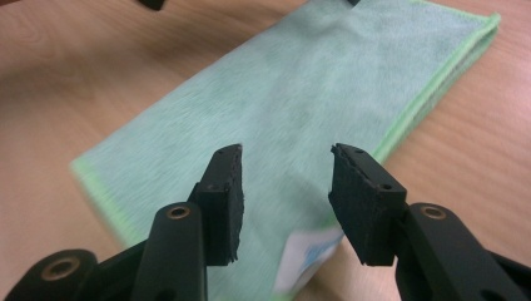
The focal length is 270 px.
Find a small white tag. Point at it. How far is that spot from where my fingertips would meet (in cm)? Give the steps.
Where the fingertips would meet: pixel (286, 166), depth ~ 11.2 cm
Small white tag: pixel (311, 246), depth ~ 11.7 cm
Ahead = object depth - fingertip depth = 11.7 - 11.2 = 0.5 cm
Right of the fingertips ~ 1.1 cm
Down from the fingertips ~ 3.5 cm
Total distance = sqrt(ahead**2 + right**2 + down**2) = sqrt(0.5**2 + 1.1**2 + 3.5**2) = 3.7 cm
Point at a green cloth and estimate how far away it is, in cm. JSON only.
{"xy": [342, 75], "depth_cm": 17.6}
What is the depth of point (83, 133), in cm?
16.9
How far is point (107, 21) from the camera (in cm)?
25.1
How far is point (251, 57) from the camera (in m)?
0.199
